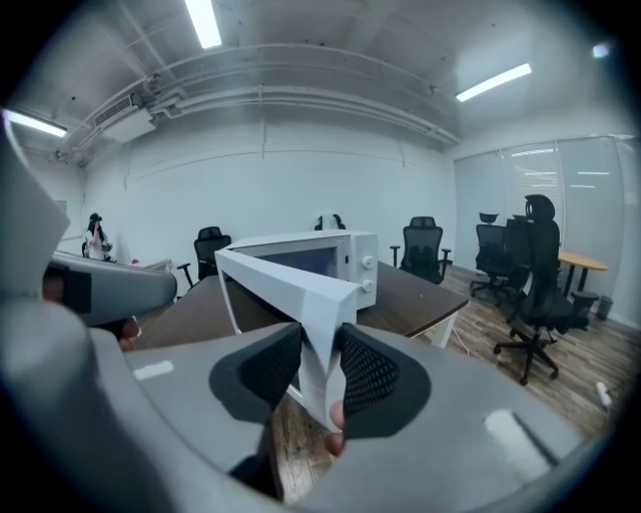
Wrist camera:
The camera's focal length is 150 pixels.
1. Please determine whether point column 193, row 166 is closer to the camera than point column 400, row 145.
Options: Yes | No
Yes
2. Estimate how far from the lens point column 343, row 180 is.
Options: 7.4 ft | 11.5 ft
7.4 ft
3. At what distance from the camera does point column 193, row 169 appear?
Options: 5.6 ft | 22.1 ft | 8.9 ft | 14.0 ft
5.6 ft
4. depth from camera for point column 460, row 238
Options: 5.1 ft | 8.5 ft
8.5 ft
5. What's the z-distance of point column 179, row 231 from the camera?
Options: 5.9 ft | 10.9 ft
5.9 ft
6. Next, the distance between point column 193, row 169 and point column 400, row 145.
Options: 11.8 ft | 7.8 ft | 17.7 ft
11.8 ft
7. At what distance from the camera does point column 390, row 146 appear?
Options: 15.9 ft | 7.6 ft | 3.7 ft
7.6 ft
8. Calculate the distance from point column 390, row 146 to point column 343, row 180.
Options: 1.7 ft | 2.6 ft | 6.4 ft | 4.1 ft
4.1 ft
